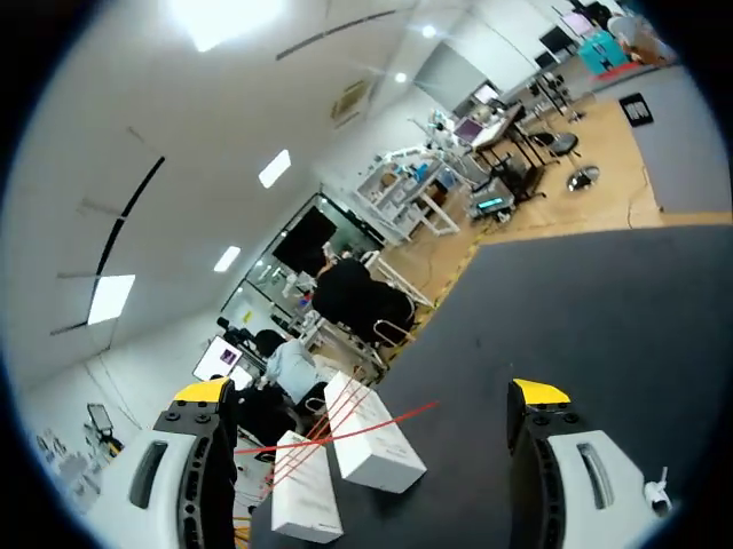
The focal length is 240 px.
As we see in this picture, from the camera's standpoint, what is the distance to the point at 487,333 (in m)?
0.39

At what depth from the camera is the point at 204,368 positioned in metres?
2.01

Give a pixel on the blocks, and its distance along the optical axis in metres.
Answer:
[367, 439], 0.274 metres

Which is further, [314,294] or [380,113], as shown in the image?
[380,113]

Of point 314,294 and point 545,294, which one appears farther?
point 314,294

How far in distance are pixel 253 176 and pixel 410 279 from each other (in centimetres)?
266.5

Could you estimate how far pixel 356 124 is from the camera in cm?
440.4

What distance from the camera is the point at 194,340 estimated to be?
3534 mm

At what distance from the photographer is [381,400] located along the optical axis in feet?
1.62

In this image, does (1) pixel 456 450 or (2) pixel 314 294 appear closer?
(1) pixel 456 450

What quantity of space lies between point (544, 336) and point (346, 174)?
16.204 ft

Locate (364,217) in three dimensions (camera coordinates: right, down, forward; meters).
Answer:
(-0.171, -1.326, 5.074)

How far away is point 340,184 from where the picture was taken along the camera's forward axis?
463.6cm

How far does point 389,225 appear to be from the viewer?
183.81 inches

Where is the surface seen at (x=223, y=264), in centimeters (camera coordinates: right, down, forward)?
(-297.4, -29.7, 417.5)

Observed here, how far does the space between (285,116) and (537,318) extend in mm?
3173

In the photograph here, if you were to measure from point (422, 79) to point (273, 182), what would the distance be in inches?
160.65

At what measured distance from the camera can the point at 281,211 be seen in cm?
474.4
